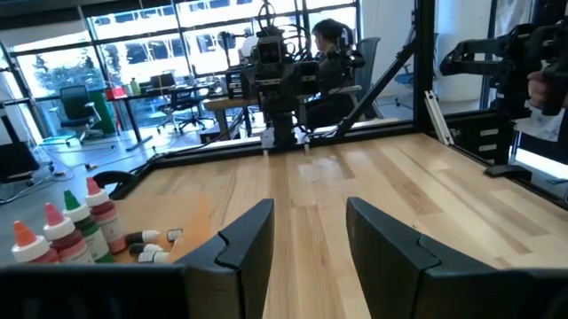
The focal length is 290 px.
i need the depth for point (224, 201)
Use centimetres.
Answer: Its depth is about 53.9 centimetres.
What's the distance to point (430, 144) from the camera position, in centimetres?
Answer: It's roughly 66.7 centimetres from the lens.
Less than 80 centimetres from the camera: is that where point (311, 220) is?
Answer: yes
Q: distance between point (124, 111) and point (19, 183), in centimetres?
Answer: Roughly 157.2 centimetres in a straight line.
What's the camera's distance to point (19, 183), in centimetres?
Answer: Point (19, 183) sits about 326.8 centimetres away.
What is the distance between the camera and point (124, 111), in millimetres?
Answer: The depth is 4284 millimetres.
